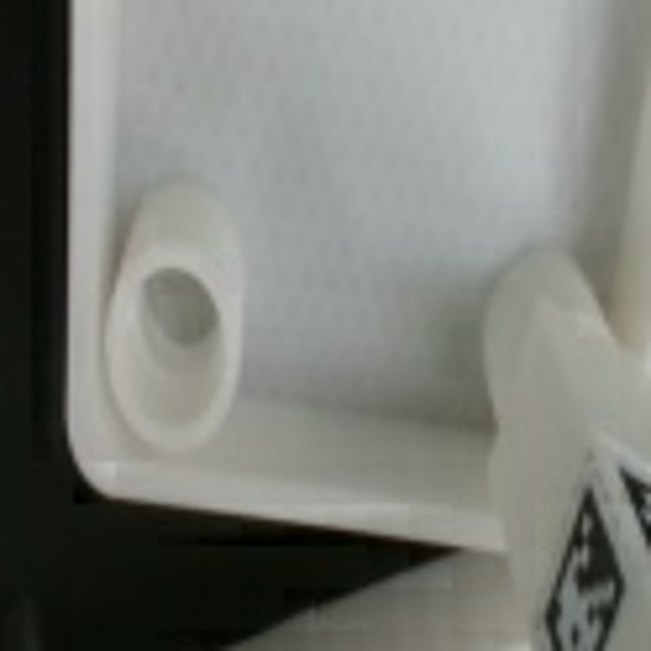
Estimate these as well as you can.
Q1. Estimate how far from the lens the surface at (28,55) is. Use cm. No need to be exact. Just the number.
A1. 22

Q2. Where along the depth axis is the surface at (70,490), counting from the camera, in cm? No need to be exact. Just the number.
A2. 25

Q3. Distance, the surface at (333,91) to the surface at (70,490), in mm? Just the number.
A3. 104

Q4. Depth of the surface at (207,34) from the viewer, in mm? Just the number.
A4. 216

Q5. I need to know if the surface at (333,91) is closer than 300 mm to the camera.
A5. yes

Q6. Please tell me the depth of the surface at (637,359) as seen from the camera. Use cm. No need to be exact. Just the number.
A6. 23

